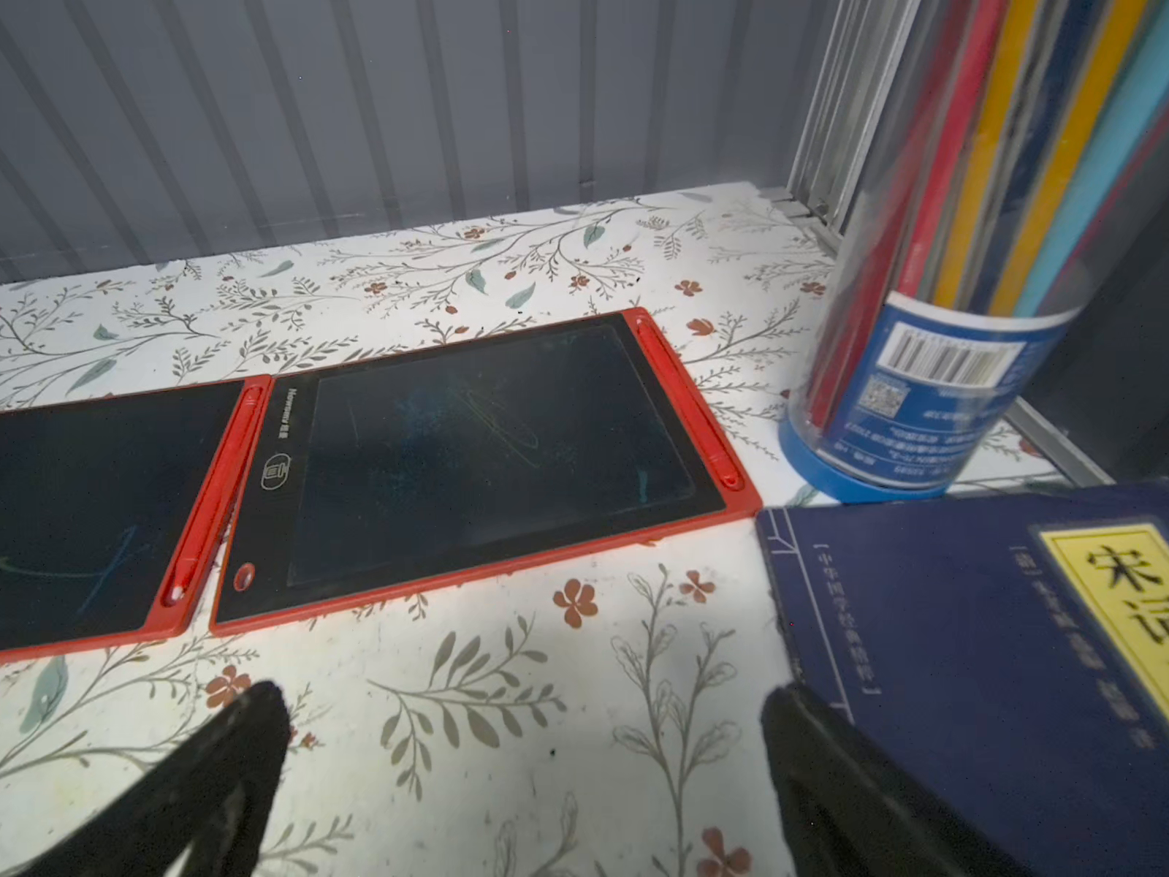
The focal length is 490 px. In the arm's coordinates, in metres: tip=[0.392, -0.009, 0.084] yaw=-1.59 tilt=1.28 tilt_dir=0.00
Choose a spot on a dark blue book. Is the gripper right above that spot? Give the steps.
Dark blue book: at (953, 646)
Where the gripper would land: (550, 802)
Offset right in the image ≈ 0.125 m
Offset up in the image ≈ 0.033 m
Image right, in the arm's axes = (cos(yaw), sin(yaw)) = (cos(-1.59), sin(-1.59)) = (-0.019, -1.000)
Image up, in the arm's axes = (-sin(yaw), cos(yaw)) = (1.000, -0.019)
Move = offset right * image right + offset up * image up = 0.125 * (-0.019, -1.000) + 0.033 * (1.000, -0.019) = (0.031, -0.126) m
New position = tip + move = (0.392, -0.009) + (0.031, -0.126) = (0.423, -0.135) m
Distance to move = sqrt(0.031^2 + (-0.126)^2) = 0.130 m
Lined up (within 0.02 m)? 0.130 >= 0.02, so no
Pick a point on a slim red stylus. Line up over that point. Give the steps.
Slim red stylus: at (687, 401)
Where the gripper would land: (550, 802)
Offset right in the image ≈ 0.070 m
Offset up in the image ≈ 0.148 m
Image right, in the arm's axes = (cos(yaw), sin(yaw)) = (cos(-1.59), sin(-1.59)) = (-0.019, -1.000)
Image up, in the arm's axes = (-sin(yaw), cos(yaw)) = (1.000, -0.019)
Move = offset right * image right + offset up * image up = 0.070 * (-0.019, -1.000) + 0.148 * (1.000, -0.019) = (0.147, -0.073) m
New position = tip + move = (0.392, -0.009) + (0.147, -0.073) = (0.539, -0.082) m
Distance to move = sqrt(0.147^2 + (-0.073)^2) = 0.164 m
Lined up before moving (within 0.02 m)? 0.164 >= 0.02, so no
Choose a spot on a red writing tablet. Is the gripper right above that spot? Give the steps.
Red writing tablet: at (492, 455)
Where the gripper would land: (550, 802)
Offset right in the image ≈ -0.024 m
Offset up in the image ≈ 0.120 m
Image right, in the arm's axes = (cos(yaw), sin(yaw)) = (cos(-1.59), sin(-1.59)) = (-0.019, -1.000)
Image up, in the arm's axes = (-sin(yaw), cos(yaw)) = (1.000, -0.019)
Move = offset right * image right + offset up * image up = -0.024 * (-0.019, -1.000) + 0.120 * (1.000, -0.019) = (0.120, 0.022) m
New position = tip + move = (0.392, -0.009) + (0.120, 0.022) = (0.512, 0.013) m
Distance to move = sqrt(0.120^2 + 0.022^2) = 0.122 m
Lined up (within 0.02 m)? 0.122 >= 0.02, so no
